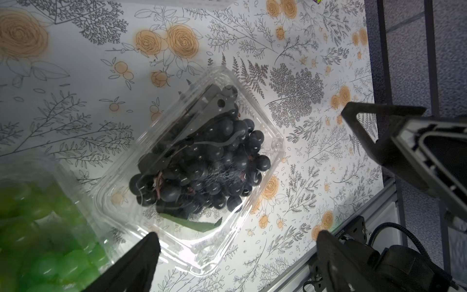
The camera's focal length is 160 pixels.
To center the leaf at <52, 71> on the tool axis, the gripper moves 0.175 m to the left and 0.076 m up.
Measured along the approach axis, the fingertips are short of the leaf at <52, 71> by 0.107 m.
